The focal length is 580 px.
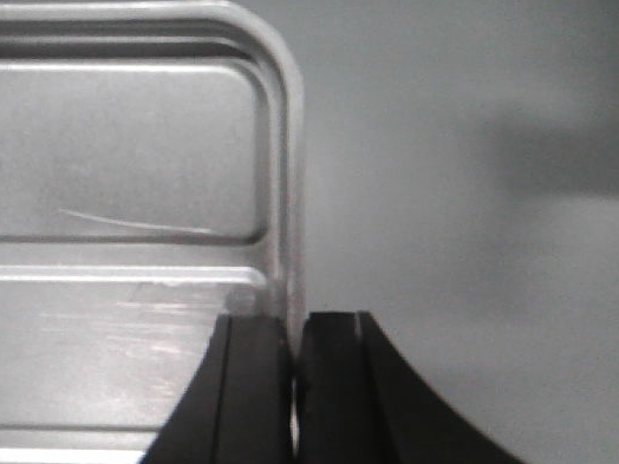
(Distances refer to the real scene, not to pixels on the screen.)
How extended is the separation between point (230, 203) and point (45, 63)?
1.91 inches

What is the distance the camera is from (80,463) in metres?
0.144

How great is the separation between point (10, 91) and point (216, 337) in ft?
0.222

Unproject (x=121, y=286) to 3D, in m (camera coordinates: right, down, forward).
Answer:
(-0.041, 0.012, 0.126)

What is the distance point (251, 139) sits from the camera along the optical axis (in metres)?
0.120

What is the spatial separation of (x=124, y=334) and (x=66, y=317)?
0.043ft

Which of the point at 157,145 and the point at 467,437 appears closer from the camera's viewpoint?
the point at 467,437

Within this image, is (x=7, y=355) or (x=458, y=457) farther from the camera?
(x=7, y=355)

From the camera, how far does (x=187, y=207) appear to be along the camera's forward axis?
0.405ft

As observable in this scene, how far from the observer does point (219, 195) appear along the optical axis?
0.123m

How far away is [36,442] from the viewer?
0.142m

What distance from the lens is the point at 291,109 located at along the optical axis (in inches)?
4.68

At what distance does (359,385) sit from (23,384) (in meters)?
0.087

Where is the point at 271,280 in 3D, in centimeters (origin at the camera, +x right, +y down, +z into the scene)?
(-0.8, 1.0, 12.7)

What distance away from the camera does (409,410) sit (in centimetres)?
7.8

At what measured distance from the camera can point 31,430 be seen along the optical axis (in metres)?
0.141

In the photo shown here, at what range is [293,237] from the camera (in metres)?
0.125

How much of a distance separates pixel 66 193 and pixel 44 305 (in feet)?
0.083

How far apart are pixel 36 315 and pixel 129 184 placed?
3.6 centimetres

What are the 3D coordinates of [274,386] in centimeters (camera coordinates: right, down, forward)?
(-0.5, 2.3, 8.7)
